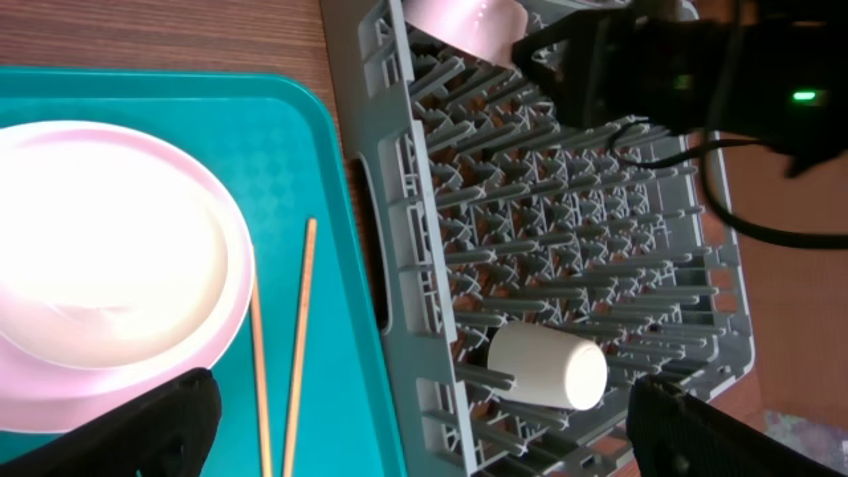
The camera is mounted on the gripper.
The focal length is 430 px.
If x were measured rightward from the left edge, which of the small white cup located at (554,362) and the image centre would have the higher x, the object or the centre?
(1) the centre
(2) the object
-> 2
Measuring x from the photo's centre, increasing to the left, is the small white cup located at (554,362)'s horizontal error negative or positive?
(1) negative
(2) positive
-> 1
